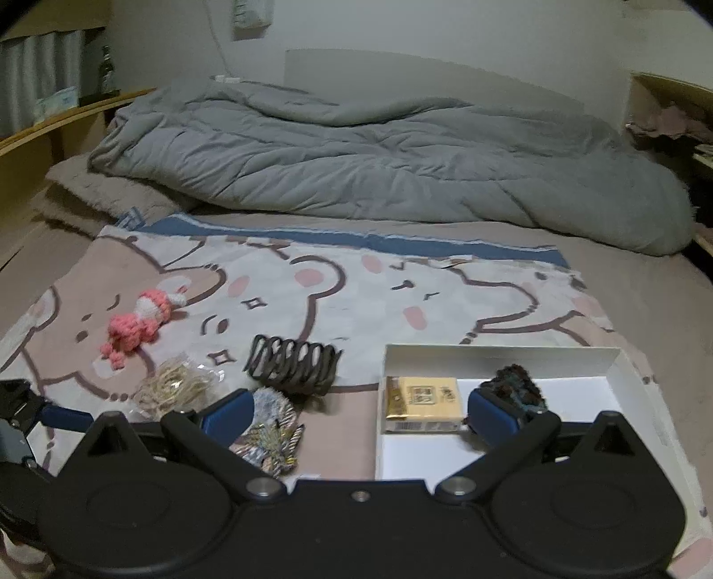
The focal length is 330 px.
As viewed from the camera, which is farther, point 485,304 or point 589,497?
point 485,304

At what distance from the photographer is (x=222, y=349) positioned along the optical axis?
372 millimetres

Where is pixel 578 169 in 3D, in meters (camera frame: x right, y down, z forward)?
(0.651, -0.422, 0.784)

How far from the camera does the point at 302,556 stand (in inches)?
1.53

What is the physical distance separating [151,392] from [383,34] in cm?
123.6

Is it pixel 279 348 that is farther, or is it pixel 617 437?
pixel 279 348

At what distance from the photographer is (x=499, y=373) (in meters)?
0.309

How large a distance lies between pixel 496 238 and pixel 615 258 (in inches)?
13.82

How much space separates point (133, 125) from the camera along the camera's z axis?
1.761ft

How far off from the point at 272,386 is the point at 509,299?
0.367 m

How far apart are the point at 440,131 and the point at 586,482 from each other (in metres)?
1.000

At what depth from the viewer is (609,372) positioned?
347mm

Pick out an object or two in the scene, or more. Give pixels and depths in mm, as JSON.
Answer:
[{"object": "yellow packet", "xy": [423, 401], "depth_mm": 304}, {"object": "pink crocheted doll", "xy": [138, 325], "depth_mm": 354}, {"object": "cartoon bear blanket", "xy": [357, 285], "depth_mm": 486}, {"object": "grey quilt", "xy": [378, 161], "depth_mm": 723}, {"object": "shallow white box", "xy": [503, 356], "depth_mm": 343}]

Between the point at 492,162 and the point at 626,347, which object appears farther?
the point at 492,162

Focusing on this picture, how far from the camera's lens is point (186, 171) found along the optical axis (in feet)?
2.011

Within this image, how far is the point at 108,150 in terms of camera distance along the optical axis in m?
0.515

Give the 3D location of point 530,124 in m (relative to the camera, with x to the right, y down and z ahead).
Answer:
(0.534, -0.588, 0.840)

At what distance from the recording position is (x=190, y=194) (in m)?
0.664
